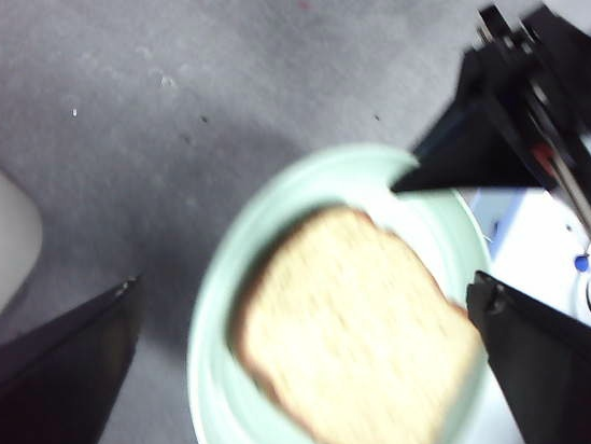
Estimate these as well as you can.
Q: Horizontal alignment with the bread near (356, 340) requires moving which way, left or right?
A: right
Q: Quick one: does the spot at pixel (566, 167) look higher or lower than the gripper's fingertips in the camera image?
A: In the camera image, the spot at pixel (566, 167) appears higher than the gripper's fingertips.
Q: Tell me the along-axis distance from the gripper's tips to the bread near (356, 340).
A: Looks like 0.070 meters.
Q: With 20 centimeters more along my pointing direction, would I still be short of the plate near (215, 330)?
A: no
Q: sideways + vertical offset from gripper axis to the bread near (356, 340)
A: The gripper should go 0.022 meters right and 0.070 meters down.
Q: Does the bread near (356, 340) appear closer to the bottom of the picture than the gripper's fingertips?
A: Yes.
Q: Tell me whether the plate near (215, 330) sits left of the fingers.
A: yes
